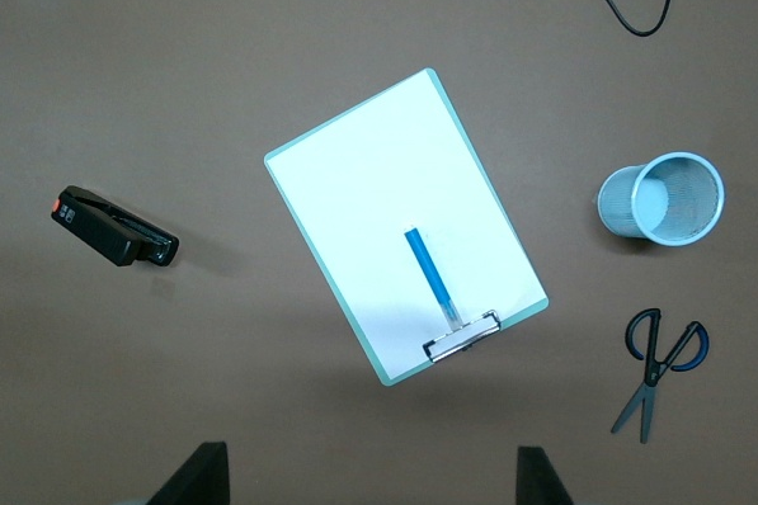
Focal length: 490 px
The along-axis distance from the fingertips to the blue marker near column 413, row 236 works out to 41.1 cm.
The gap between the jaw tips and the clipboard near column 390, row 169 is about 44.7 cm.
The horizontal and vertical correction to target the blue marker is 1.9 cm to the right and 6.3 cm up.
